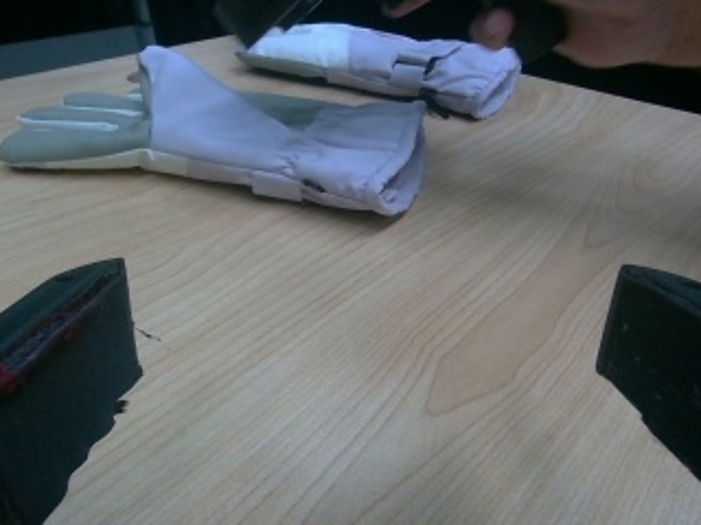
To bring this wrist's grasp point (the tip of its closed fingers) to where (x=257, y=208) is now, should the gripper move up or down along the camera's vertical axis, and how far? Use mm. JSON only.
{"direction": "up", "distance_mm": 36}

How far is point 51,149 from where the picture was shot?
0.850ft

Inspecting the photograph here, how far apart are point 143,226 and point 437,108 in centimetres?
23.6

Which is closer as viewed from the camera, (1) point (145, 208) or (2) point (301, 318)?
(2) point (301, 318)

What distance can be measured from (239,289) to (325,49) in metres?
0.274

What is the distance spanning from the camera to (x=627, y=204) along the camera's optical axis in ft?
0.864

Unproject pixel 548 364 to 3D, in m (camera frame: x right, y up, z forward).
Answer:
(0.069, -0.036, 0.170)

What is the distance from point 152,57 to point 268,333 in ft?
0.669

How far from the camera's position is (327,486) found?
0.130 meters

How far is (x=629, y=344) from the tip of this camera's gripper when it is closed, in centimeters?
5.4

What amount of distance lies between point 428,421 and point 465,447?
1.3 cm

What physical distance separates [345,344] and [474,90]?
9.62 inches

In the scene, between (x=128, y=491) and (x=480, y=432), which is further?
(x=480, y=432)

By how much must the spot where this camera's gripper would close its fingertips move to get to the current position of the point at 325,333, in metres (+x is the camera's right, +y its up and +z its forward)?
(-0.012, -0.019, 0.063)

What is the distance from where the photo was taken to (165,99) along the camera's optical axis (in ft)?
0.858

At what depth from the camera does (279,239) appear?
8.87 inches

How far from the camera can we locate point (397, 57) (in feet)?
1.220

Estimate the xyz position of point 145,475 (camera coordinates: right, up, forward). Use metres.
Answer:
(-0.057, -0.060, 0.129)

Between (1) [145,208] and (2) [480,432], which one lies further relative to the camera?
(1) [145,208]

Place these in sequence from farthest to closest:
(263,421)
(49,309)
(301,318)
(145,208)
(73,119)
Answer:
(73,119), (145,208), (301,318), (263,421), (49,309)

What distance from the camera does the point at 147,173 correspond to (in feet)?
0.894

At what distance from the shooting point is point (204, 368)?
160 mm

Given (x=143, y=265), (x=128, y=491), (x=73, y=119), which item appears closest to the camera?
(x=128, y=491)

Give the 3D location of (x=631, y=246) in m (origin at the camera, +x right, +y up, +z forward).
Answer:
(0.133, 0.008, 0.232)

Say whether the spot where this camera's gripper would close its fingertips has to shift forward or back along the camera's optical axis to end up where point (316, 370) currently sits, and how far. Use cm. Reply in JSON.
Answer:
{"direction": "forward", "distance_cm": 4.9}

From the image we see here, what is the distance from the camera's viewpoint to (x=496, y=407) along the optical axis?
6.06 inches

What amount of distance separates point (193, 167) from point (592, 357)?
8.04 inches
